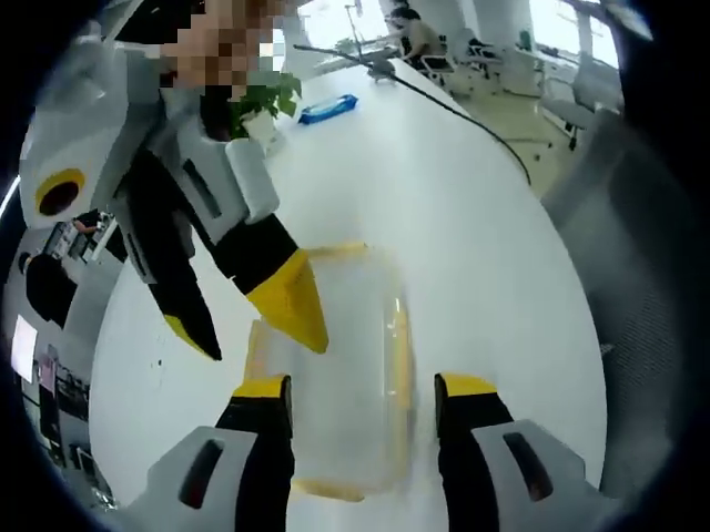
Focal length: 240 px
Operator: How far does the potted plant at <261, 104> lie from the point of view of this shot? Use inches. Leave out the unit.
Robot: 18.0
Operator: Pixel <212, 264> is less than 30 inches from camera, true? (yes/no)
Robot: Yes.
Operator: Could you figure out which of pixel <387, 314> and the white table at <444, 200> is farther away?
Robot: white table at <444, 200>
